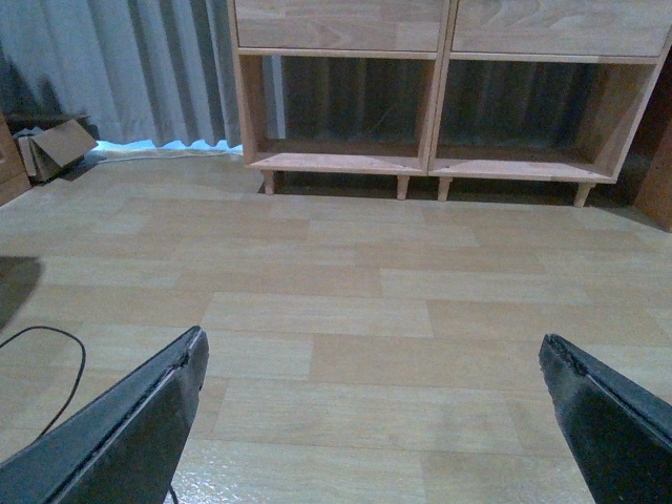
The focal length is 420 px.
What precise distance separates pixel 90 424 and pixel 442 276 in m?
1.01

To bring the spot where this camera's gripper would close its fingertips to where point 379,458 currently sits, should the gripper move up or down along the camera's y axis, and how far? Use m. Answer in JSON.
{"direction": "down", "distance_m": 0.282}

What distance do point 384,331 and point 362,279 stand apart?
184 millimetres

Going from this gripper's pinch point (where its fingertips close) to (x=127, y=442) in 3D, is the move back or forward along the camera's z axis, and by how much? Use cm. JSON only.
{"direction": "back", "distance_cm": 3.2}

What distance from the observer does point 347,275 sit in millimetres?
1038

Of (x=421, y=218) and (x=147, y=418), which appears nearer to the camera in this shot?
(x=147, y=418)

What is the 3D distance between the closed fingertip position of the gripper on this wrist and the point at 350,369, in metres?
0.70

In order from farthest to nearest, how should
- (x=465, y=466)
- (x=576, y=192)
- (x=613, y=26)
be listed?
(x=576, y=192), (x=613, y=26), (x=465, y=466)

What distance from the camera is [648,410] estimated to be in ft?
0.24

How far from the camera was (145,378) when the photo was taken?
0.261ft

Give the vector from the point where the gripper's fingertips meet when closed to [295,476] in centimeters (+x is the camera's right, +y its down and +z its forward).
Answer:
(-6.7, 29.6, 50.3)

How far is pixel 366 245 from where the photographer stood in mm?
1165

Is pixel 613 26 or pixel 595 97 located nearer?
pixel 613 26

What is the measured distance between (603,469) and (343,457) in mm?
611

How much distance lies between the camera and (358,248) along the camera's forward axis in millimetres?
1147

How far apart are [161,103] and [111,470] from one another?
1.96 metres

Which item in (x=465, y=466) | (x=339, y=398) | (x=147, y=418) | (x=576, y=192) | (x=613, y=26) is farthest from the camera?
(x=576, y=192)

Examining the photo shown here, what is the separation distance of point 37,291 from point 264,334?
22.21 inches

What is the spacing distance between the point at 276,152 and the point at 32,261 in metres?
0.85

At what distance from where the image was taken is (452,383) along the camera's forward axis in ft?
2.47

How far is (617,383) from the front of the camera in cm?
8.0

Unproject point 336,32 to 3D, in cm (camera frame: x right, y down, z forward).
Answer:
(0.3, -62.1, 114.6)

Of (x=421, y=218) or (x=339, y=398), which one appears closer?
(x=339, y=398)

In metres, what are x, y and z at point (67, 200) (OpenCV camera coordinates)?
(-0.908, -0.195, 1.409)

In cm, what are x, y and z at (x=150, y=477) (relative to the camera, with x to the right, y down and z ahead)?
(-3.5, 4.1, 7.8)

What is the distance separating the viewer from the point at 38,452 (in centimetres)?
6.4

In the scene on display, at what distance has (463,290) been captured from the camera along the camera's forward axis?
98.8 centimetres
